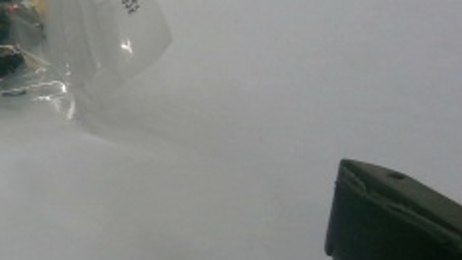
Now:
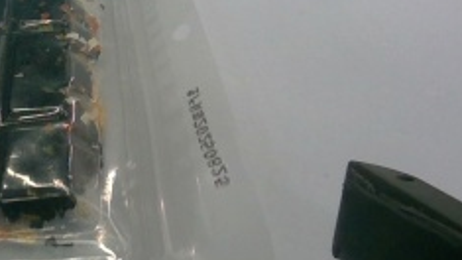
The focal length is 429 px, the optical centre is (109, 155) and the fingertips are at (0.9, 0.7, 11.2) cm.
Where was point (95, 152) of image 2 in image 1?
[38, 28]
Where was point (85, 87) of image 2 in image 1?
out of view
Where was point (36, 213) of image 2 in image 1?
out of view
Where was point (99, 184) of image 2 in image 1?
[43, 49]
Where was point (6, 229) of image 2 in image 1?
out of view
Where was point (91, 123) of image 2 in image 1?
[32, 8]
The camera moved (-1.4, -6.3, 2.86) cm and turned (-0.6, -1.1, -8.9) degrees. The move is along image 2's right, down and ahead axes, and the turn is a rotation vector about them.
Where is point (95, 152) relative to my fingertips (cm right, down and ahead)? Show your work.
Same point in image 1: (38, 28)
Lens distortion: small
With the camera's turn undone = (38, 28) rotated by (0.6, 1.1, 8.9) degrees = (67, 15)
Parallax in y = 15 - 152 = -137 px
Pixels from centre = 15 - 155 = -140 px
Depth = (focal length * move down - pixels from centre * move ahead) / parallax = (429 * (-6.3) - (-140) * 2.86) / (-137) = (-2702.7 - (-400.4)) / (-137) = -2302.3 / (-137) = 16.8 cm
Right of the camera = (x - centre x) * depth / focal length = (95 - 109) * 16.8 / 429 = -0.5 cm
Down from the camera = (y - centre y) * depth / focal length = (152 - 155) * 16.8 / 429 = -0.1 cm
Offset = (right, down, depth) - fingertips = (-0.5, -0.1, 16.8) - (0.9, 0.7, 11.2) = (-1.4, -0.8, 5.6) cm
Is that point where the fingertips would close? no
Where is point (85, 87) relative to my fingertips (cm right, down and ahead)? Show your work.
Same point in image 1: out of view, so can't triangulate
Depth ~ 18.2 cm
Right of the camera = (x - centre x) * depth / focal length = (85 - 109) * 18.2 / 429 = -1.0 cm
Down from the camera = (y - centre y) * depth / focal length = (87 - 155) * 18.2 / 429 = -2.9 cm
Offset = (right, down, depth) - fingertips = (-1.0, -2.9, 18.2) - (0.9, 0.7, 11.2) = (-1.9, -3.6, 7.0) cm
Is that point where the fingertips would close? no
